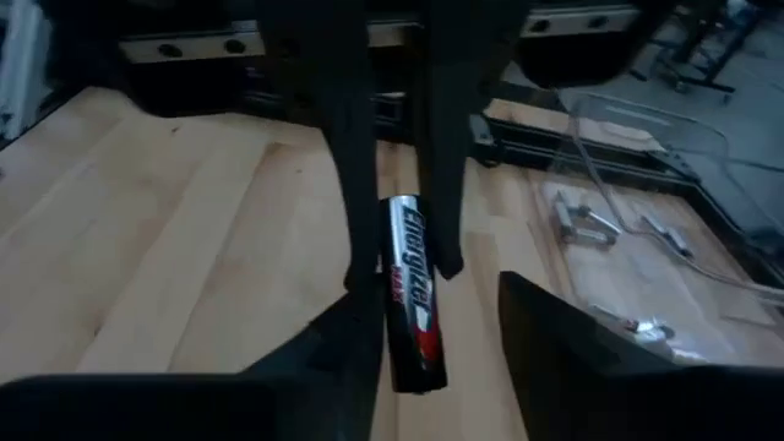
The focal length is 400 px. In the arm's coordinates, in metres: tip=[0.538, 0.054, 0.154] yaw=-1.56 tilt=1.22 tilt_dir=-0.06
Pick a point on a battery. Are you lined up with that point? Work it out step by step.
Battery: at (407, 262)
Where the gripper would land if it went straight down: (434, 289)
Gap right in the image ~ -0.010 m
Gap up in the image ~ -0.001 m
Image right, in the arm's axes = (cos(yaw), sin(yaw)) = (cos(-1.56), sin(-1.56)) = (0.011, -1.000)
Image up, in the arm's axes = (-sin(yaw), cos(yaw)) = (1.000, 0.011)
Move = gap right * image right + gap up * image up = -0.010 * (0.011, -1.000) + (-0.001) * (1.000, 0.011) = (-0.001, 0.010) m
Goal = tip + move = (0.538, 0.054) + (-0.001, 0.010) = (0.537, 0.064) m
Distance to move = sqrt((-0.001)**2 + 0.010**2) = 0.010 m
Lined up (within 0.02 m)? 0.010 < 0.02, so yes
